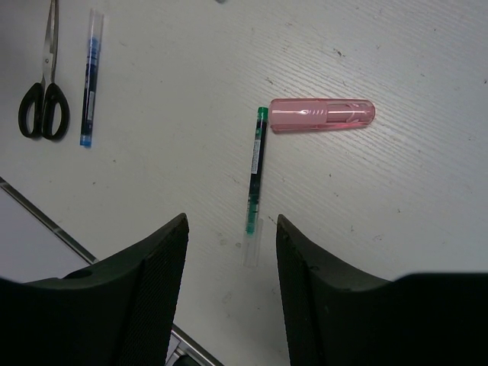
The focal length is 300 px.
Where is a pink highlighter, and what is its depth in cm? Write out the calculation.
Pixel: (321, 114)
Endpoints: (268, 115), (374, 115)
Span in the image = 374 - 268 = 106 px
Physical span ~ 8.5 cm
Distance from the camera = focal length * physical span / span in the image = 300 * 8.5 / 106 = 24.1 cm
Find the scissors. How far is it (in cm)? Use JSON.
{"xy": [46, 99], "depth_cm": 32.6}
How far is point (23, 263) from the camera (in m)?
0.346
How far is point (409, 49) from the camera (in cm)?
23.4
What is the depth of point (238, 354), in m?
0.280
